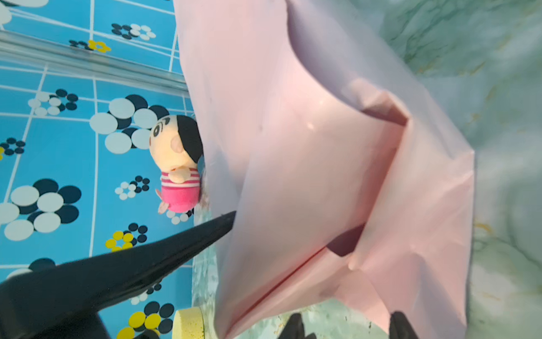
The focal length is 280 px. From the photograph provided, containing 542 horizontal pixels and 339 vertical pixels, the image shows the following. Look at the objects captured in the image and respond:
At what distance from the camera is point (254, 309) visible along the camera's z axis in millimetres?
142

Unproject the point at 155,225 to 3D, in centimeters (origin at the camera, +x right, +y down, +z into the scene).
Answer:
(-24.7, 11.7, 71.4)

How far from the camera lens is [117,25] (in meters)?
0.616

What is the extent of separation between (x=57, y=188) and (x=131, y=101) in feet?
0.723

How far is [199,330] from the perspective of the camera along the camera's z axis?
0.514 m

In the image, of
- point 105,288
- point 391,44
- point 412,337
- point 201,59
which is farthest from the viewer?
point 201,59

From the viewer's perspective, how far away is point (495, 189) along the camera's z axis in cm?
10.0

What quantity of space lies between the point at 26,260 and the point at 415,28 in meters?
0.740

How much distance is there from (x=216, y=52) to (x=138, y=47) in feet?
1.919

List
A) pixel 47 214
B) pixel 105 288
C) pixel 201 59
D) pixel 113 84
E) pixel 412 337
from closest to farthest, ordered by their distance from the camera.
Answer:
pixel 412 337 → pixel 105 288 → pixel 201 59 → pixel 47 214 → pixel 113 84

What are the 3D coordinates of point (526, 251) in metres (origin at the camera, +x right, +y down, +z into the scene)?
(0.097, 0.030, 0.087)

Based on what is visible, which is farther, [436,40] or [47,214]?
[47,214]

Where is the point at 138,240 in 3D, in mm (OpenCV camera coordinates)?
(-274, 145, 698)

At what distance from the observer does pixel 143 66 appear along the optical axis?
727mm

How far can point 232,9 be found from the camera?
0.478 ft

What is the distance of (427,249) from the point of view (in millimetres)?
122

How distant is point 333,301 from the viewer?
19.2cm

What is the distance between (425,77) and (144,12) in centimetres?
58.1

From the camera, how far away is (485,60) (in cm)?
10.8

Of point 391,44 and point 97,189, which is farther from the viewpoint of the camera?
point 97,189

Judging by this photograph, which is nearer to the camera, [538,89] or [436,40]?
[538,89]

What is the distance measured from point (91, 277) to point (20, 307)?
0.017m

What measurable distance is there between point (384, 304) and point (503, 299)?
0.056 m
